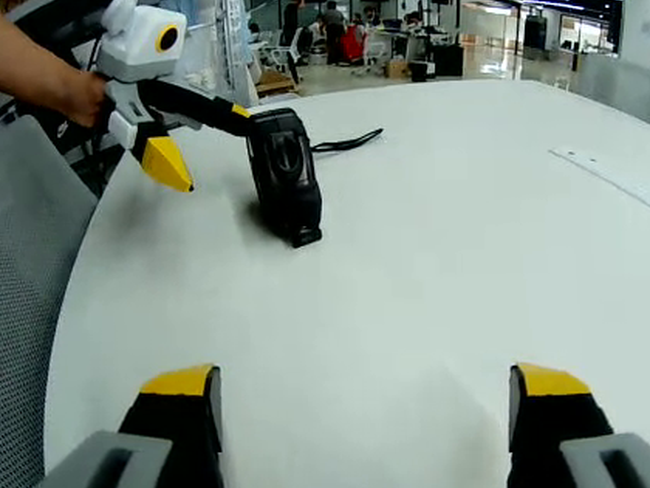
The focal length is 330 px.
Query: distance from camera to the tape measure located at (283, 191)?
Result: About 242 millimeters.
Query: Between the spot at (362, 141) and the spot at (270, 372), which is at greater depth?
Result: The spot at (362, 141).
Query: Is it more than 1000 millimeters from the camera to the spot at (505, 99)? Write 1 for yes and 0 for no.
Result: 0
Query: Need the camera-distance difference: the spot at (270, 22) minus the spot at (407, 384).
Result: About 4813 millimeters.
Query: Find which of the spot at (387, 484) and the spot at (412, 164) lies farther from the camera.
Result: The spot at (412, 164).
Query: Based on this photo, what's the distance between the spot at (362, 141) and the tape measure located at (283, 191)?
Result: About 200 millimeters.
